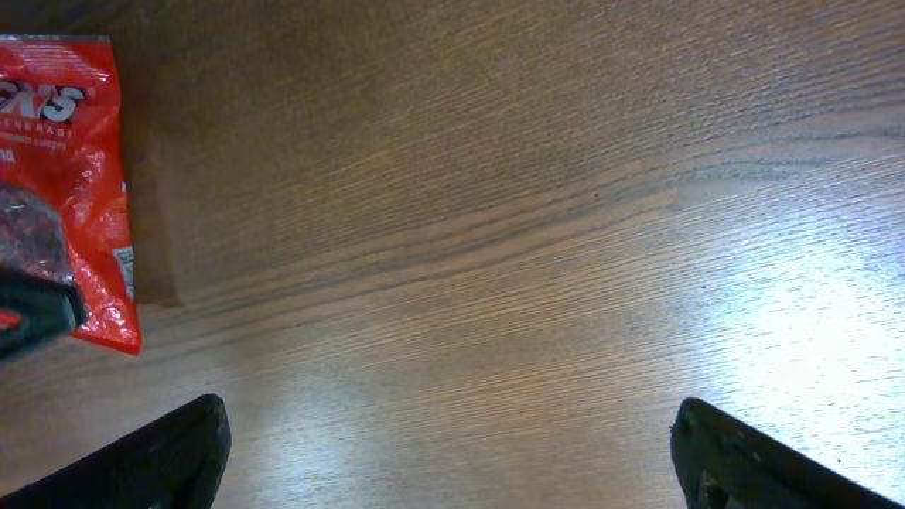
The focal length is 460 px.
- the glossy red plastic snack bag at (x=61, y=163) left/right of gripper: Left.
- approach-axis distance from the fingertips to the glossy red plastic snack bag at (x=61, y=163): 15 centimeters.
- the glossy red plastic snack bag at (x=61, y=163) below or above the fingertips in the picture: Above.
